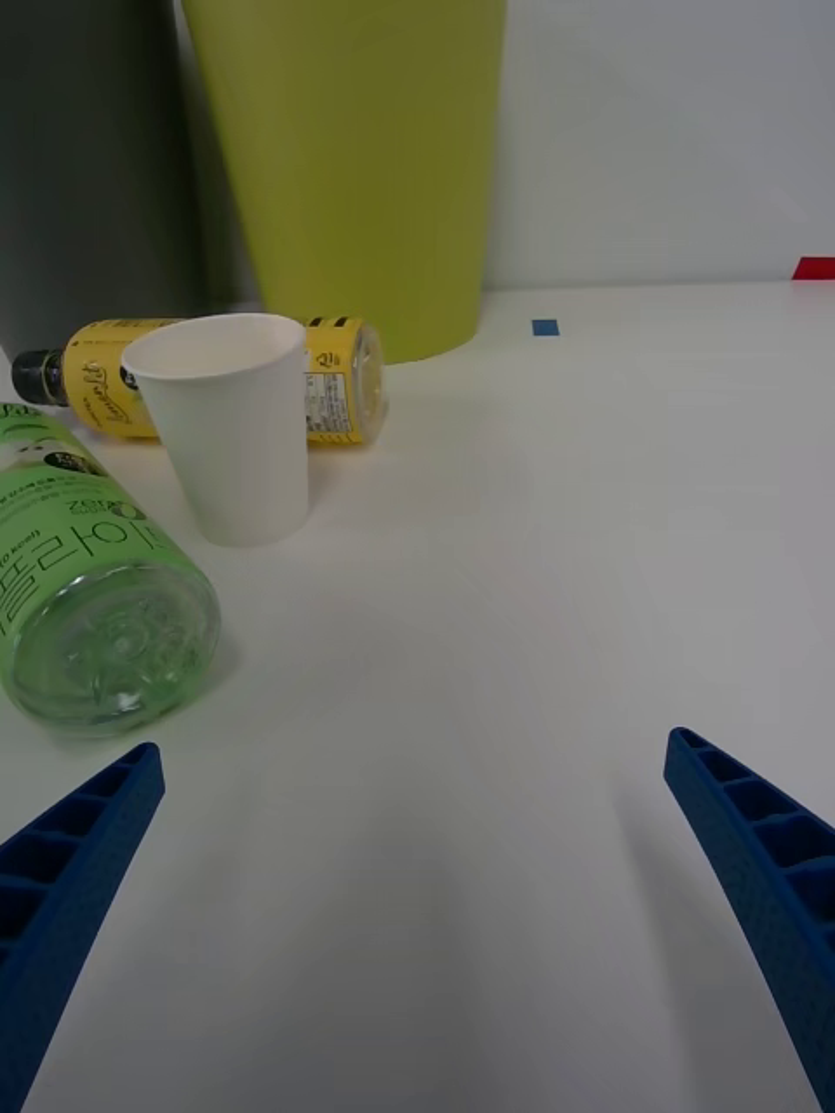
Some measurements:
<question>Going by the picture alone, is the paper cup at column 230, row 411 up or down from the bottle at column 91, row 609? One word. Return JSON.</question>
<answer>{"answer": "up"}</answer>
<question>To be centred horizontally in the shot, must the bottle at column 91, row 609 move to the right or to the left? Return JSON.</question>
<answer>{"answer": "right"}</answer>
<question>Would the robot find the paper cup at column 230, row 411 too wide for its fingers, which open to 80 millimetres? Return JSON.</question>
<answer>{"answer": false}</answer>
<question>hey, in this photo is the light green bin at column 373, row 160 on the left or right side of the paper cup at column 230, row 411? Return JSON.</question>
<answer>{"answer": "right"}</answer>
